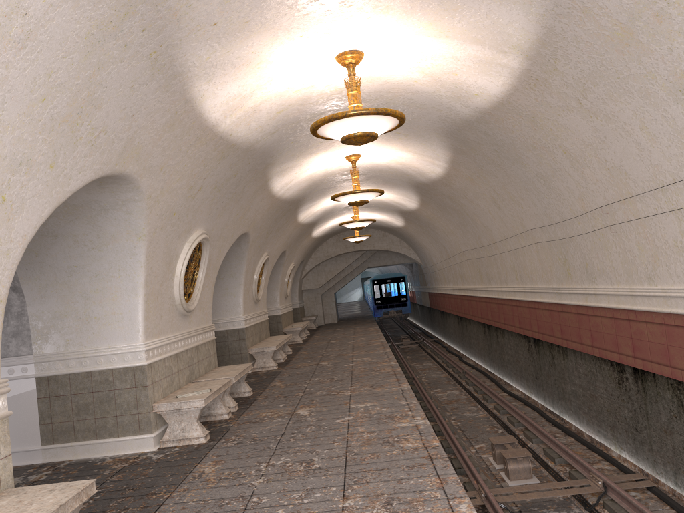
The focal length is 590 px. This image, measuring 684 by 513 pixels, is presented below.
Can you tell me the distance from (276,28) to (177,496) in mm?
4116

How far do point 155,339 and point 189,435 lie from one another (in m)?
1.22

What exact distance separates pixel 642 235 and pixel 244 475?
15.2ft

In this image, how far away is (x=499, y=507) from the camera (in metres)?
5.99

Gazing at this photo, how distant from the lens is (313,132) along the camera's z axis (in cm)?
619

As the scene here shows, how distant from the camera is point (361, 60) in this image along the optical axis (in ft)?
20.5

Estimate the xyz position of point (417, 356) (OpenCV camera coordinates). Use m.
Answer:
(2.70, 3.56, 21.09)

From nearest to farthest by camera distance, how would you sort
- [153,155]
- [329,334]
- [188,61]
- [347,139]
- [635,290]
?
[188,61] < [153,155] < [347,139] < [635,290] < [329,334]

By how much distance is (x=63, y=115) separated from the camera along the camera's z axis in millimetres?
4091

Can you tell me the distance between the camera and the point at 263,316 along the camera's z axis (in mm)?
15390

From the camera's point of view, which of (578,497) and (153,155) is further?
(578,497)

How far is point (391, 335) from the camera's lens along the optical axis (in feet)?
99.7

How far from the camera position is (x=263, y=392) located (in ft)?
32.6

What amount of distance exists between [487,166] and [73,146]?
6476mm

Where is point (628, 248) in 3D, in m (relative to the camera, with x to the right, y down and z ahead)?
(3.16, -0.09, 6.52)

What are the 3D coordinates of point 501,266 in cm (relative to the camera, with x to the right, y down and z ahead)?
(331, 21, 1225)

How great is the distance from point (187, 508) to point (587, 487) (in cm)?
444

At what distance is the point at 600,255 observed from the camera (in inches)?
288

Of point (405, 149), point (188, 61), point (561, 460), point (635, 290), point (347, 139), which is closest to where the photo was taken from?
point (188, 61)

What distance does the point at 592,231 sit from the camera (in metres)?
7.32

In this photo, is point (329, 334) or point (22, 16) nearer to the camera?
point (22, 16)

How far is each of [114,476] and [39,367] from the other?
1.81 m

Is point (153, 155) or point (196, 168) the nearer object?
point (153, 155)
